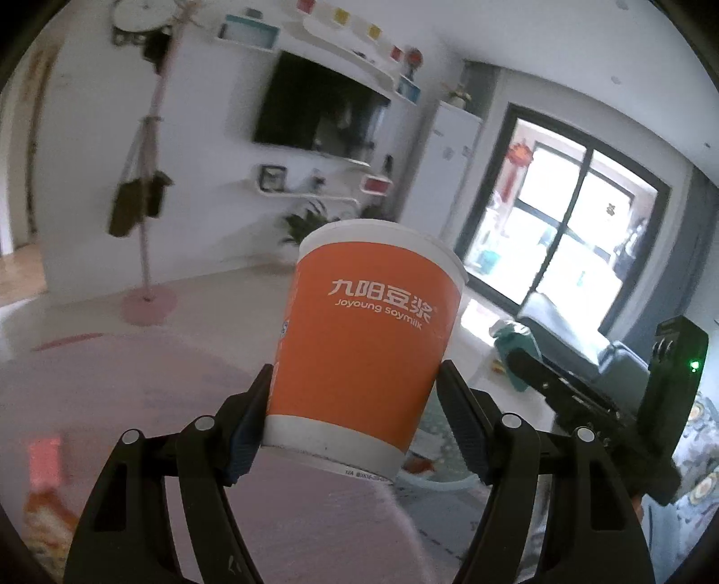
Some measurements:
The z-distance from the camera to point [420, 87] is 7ft.
